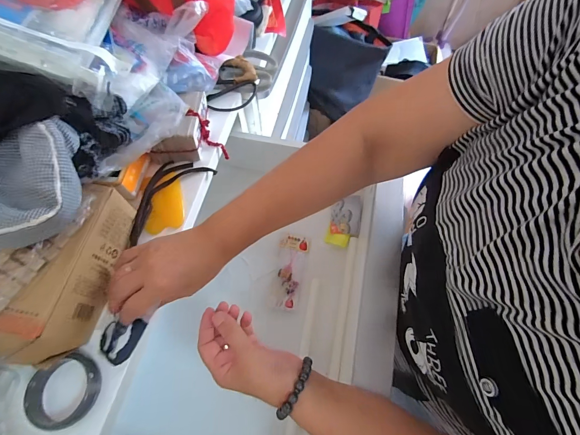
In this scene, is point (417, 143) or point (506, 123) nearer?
point (506, 123)

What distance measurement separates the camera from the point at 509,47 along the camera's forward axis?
236 millimetres

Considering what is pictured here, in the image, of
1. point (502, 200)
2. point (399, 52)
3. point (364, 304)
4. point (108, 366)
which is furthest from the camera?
point (399, 52)

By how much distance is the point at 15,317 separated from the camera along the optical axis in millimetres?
287

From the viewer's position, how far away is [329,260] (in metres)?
0.564

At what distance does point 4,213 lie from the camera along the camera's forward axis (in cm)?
26.6

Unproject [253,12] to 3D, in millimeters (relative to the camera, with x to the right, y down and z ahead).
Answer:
(-68, -379, 571)

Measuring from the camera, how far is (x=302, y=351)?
473mm

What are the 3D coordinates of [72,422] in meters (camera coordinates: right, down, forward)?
(-0.217, 0.204, 0.308)

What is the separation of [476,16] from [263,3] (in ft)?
5.036

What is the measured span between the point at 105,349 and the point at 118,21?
0.399 m

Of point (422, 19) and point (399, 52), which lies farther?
point (422, 19)

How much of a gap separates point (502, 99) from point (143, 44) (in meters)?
0.393

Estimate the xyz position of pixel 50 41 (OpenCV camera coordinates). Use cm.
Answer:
(-24.2, -17.8, 31.1)

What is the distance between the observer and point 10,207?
0.270 meters

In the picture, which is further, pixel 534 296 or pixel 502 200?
pixel 502 200

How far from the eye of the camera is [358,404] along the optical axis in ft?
1.025

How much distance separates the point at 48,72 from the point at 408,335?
18.78 inches

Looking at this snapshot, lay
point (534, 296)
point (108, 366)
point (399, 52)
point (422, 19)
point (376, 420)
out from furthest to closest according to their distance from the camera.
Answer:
point (422, 19) > point (399, 52) > point (108, 366) > point (376, 420) > point (534, 296)

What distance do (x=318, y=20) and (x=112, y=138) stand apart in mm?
1047

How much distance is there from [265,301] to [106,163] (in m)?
0.316

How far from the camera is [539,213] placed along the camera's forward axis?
207 millimetres

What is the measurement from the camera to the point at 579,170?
18.8 centimetres
